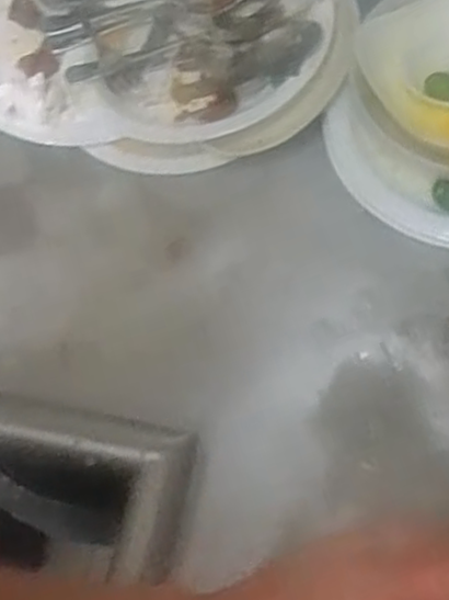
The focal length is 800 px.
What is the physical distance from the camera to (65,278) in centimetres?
63.0

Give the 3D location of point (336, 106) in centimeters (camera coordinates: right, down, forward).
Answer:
(9.0, -15.5, 63.1)

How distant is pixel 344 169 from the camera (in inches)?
24.61

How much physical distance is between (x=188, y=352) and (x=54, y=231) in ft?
0.504

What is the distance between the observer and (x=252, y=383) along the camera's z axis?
58.2 cm

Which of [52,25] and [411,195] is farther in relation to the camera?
[52,25]

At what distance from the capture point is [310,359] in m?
0.588

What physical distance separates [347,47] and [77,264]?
11.05 inches

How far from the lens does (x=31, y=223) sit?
653 millimetres

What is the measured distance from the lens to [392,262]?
0.609m

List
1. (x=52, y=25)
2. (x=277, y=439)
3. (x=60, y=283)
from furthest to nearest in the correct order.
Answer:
(x=52, y=25) → (x=60, y=283) → (x=277, y=439)

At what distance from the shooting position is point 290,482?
562mm

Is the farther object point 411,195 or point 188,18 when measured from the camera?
point 188,18

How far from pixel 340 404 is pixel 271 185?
0.586ft

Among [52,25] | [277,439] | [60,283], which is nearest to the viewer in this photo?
[277,439]

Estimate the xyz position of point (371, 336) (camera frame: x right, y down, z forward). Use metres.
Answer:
(0.108, 0.025, 0.593)

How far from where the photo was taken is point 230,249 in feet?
2.055

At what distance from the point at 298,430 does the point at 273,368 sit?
0.047 m

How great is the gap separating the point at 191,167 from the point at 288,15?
155 millimetres

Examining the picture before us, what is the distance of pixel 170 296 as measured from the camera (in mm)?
619

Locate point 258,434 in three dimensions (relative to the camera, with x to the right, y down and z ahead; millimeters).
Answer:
(24, 92, 571)

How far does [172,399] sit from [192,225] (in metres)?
0.141
